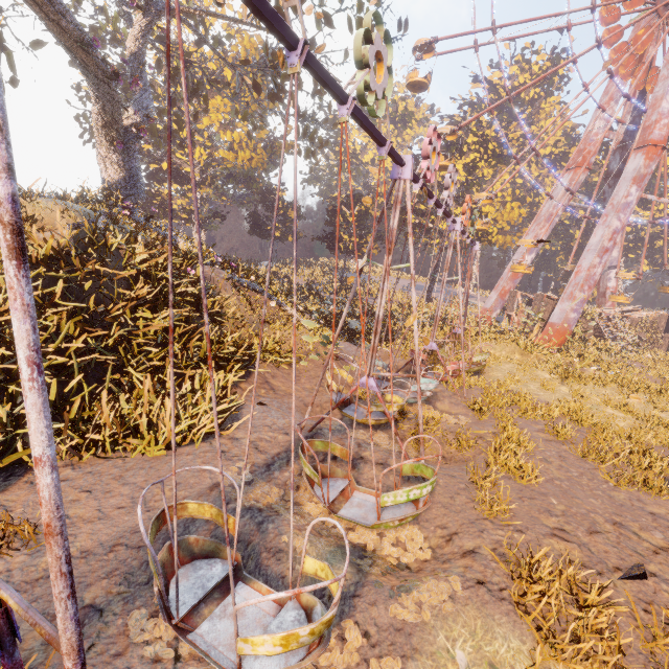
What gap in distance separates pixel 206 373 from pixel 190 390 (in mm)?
1274

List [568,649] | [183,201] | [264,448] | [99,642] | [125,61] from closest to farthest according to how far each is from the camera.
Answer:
[99,642]
[568,649]
[264,448]
[125,61]
[183,201]

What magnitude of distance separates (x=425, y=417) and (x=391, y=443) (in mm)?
1312

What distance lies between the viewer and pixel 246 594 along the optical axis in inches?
159

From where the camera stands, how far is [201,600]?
12.4ft

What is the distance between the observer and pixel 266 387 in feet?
36.3

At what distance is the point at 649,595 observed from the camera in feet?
15.8

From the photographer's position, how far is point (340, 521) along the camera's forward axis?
606cm

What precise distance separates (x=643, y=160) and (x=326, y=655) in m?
34.0

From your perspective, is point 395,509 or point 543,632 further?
point 395,509

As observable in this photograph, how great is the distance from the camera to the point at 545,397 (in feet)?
44.5

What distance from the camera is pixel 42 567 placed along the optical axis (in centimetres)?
416

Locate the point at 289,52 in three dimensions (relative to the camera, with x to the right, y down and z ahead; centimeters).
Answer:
(-46, -284, 337)

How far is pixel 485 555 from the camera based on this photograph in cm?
513

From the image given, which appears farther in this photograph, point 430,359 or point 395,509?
point 430,359

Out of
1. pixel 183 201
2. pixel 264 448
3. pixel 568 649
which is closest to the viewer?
pixel 568 649

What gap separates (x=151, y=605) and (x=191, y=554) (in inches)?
28.3

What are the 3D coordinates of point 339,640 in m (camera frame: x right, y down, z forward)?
(0.06, 3.61, 3.95)

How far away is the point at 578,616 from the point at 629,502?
4.17 metres

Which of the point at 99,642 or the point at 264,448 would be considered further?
the point at 264,448

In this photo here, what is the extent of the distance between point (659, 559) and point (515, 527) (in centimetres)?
225

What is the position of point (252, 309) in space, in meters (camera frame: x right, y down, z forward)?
(-3.31, -0.99, 13.51)

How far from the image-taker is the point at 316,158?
2667 centimetres
